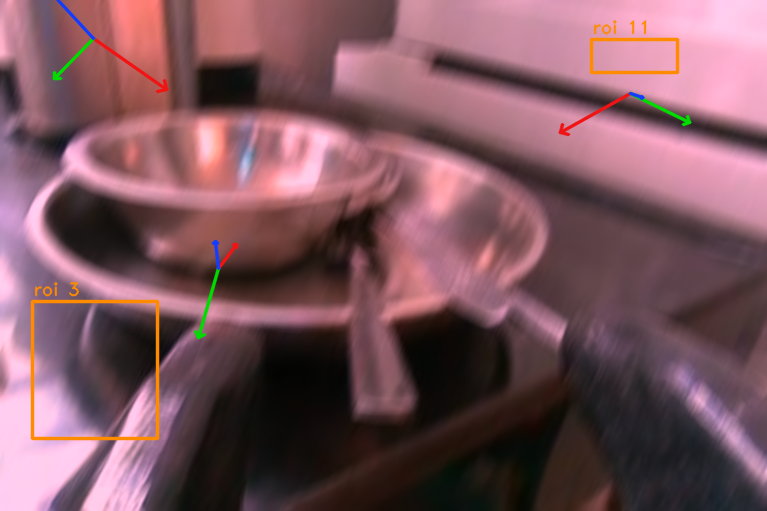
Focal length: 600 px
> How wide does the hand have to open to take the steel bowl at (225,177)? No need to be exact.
~107 mm
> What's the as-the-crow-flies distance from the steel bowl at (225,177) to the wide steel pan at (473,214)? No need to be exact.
~106 mm
